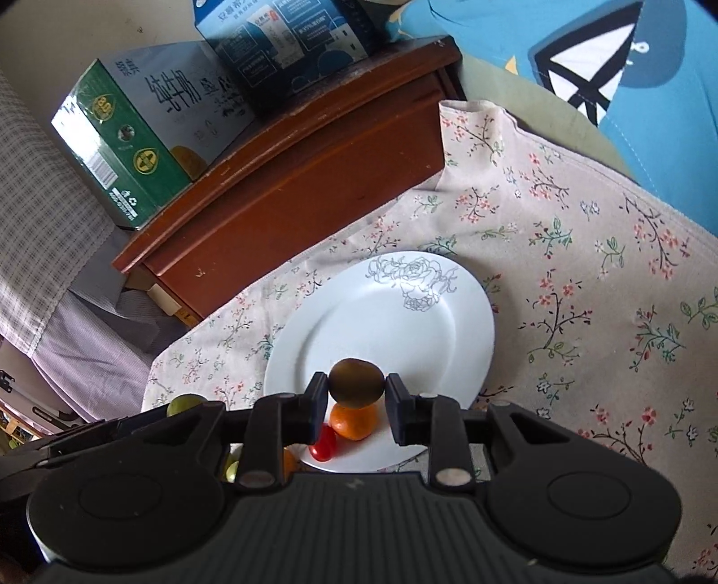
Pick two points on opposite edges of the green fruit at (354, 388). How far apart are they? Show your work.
Real size ≈ 2.2 cm
Opposite edges: (353, 408), (358, 359)
Size in pixels = sqrt((358 - 353)^2 + (408 - 359)^2) = 49 px
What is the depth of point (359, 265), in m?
0.33
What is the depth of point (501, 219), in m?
0.29
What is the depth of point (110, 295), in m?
0.51
